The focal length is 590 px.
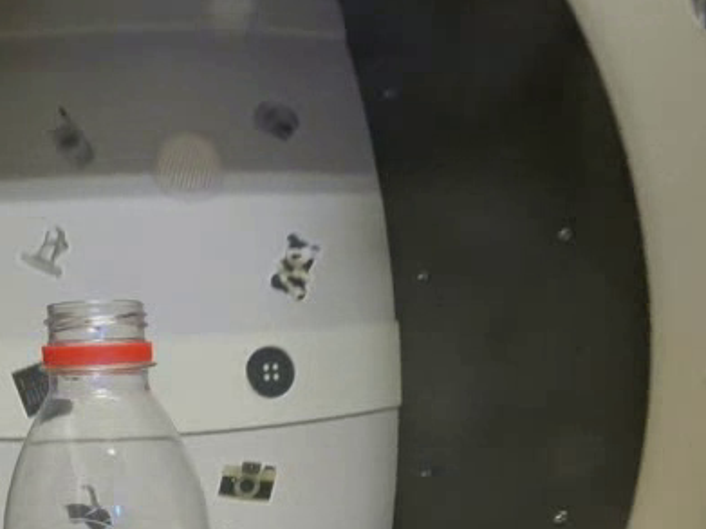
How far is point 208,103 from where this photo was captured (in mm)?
503

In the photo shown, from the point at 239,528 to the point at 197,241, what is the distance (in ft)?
0.923

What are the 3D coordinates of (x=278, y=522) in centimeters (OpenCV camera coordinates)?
(-4.4, 24.6, 44.3)

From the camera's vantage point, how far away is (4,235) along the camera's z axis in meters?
0.405

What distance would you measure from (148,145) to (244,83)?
0.119 metres

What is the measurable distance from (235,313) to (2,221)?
21.8cm

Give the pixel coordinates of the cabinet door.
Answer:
(656, 150)

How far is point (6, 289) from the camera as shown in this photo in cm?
39.7

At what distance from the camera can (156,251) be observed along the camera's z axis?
1.510 ft

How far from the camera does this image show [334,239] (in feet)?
1.708

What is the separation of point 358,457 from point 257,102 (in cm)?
37.7

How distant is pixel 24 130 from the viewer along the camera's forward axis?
1.399 ft

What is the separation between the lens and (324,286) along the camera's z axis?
0.509m

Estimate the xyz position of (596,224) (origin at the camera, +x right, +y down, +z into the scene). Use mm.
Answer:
(128, -21, 272)

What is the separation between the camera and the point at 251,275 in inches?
19.16
